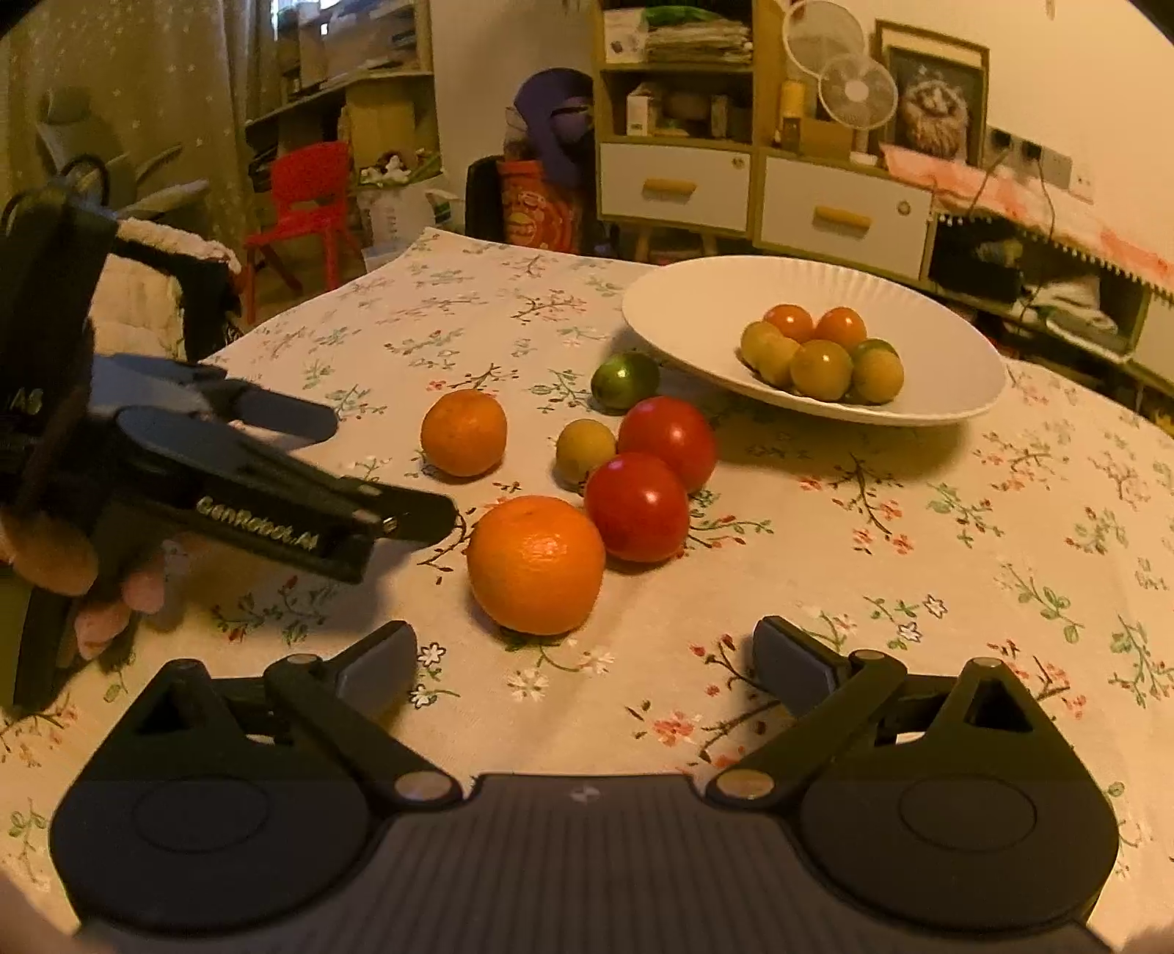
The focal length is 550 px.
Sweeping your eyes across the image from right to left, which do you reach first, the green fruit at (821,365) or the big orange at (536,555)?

the green fruit

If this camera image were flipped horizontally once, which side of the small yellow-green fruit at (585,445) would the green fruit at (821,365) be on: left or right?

left

